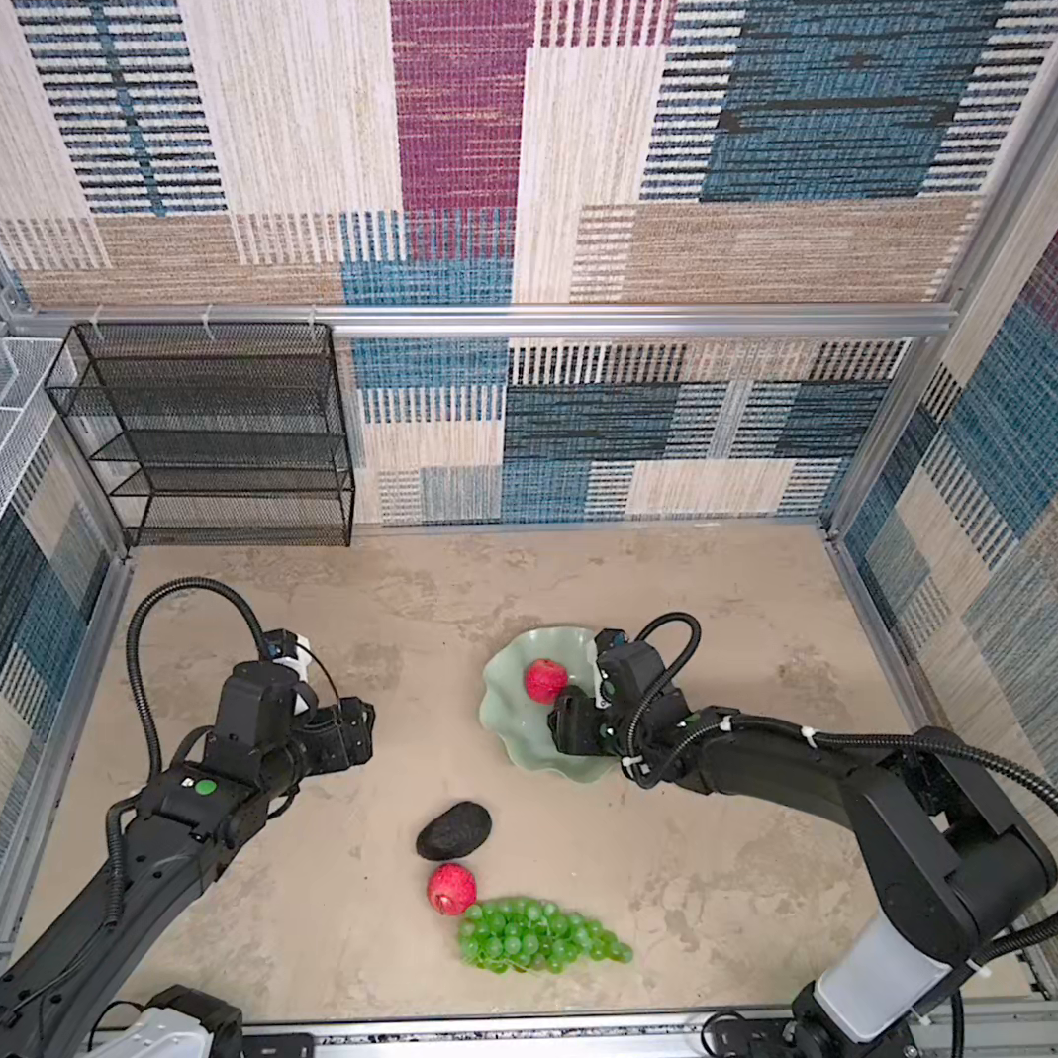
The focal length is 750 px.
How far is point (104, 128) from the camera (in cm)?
79.7
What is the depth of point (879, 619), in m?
1.17
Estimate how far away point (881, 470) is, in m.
1.16
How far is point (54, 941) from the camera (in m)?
0.47
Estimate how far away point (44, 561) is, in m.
1.06
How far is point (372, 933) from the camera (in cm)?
83.2
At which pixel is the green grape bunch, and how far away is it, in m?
(499, 934), 0.802 m
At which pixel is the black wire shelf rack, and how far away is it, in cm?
(195, 434), 112.2 cm
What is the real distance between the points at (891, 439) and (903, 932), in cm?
84.5
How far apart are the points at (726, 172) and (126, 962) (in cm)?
95.7
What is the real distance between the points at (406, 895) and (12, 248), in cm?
89.7
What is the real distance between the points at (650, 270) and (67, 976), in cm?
93.9
